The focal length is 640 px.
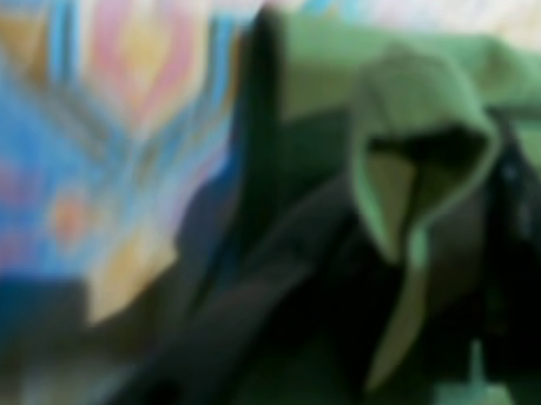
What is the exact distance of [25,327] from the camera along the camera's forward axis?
150mm

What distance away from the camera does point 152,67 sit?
15.5 centimetres

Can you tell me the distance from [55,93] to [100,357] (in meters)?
0.057

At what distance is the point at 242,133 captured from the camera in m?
0.153

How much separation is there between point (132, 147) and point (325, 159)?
0.042 metres

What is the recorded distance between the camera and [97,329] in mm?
152

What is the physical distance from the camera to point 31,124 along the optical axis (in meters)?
0.151

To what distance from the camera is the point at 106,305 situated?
0.152m

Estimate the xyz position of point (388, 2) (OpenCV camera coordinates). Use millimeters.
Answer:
(31, -52, 164)

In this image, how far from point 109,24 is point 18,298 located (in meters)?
0.061

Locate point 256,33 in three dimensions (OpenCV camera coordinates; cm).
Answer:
(-0.2, -4.0, 15.8)

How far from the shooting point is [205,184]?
0.510 feet

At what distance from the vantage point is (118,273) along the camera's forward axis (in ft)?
0.501

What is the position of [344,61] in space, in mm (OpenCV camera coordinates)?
(18, -33, 153)

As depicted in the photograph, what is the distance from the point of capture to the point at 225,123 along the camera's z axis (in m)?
0.156
